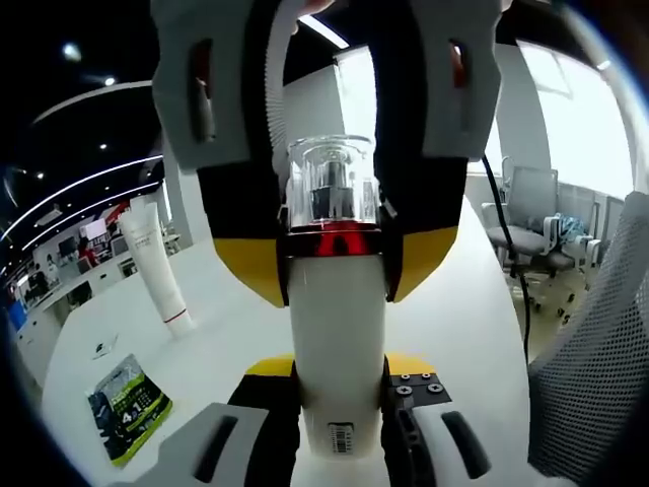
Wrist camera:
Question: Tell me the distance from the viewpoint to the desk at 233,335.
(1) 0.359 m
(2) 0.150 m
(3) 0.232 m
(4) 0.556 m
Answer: 3

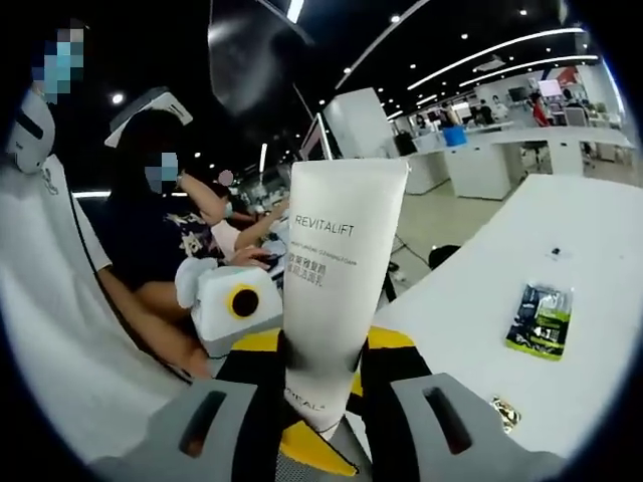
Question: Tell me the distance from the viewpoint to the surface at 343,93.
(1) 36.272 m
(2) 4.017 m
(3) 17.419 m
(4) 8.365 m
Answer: 2

